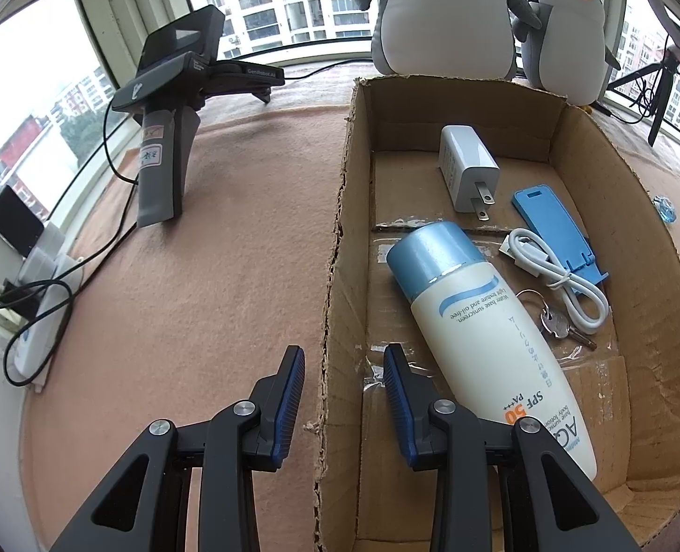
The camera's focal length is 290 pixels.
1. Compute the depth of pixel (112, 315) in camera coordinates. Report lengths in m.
0.166 metres
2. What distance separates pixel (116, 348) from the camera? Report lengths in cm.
15.2 centimetres
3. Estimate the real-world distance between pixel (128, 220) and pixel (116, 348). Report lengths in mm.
127 millimetres
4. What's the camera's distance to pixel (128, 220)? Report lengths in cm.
21.4 centimetres
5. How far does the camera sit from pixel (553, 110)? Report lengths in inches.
5.5 inches
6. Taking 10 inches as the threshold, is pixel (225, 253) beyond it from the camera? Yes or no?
No
